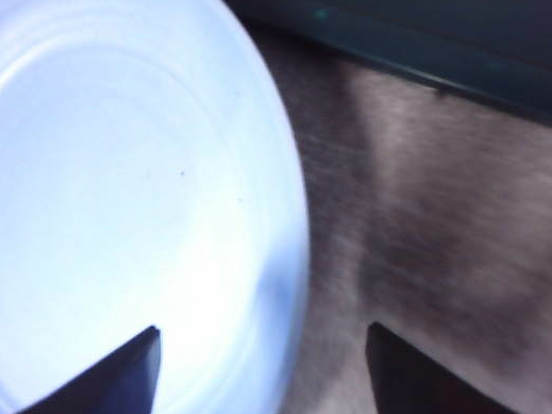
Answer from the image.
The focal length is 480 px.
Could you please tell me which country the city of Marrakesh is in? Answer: Morocco
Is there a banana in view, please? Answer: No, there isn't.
What's the z-distance of the table at (446, 247) from the camera? Answer: around 4.9in
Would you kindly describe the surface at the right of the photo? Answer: A mottled, brownish-grey surface
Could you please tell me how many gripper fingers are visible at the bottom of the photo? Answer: Two
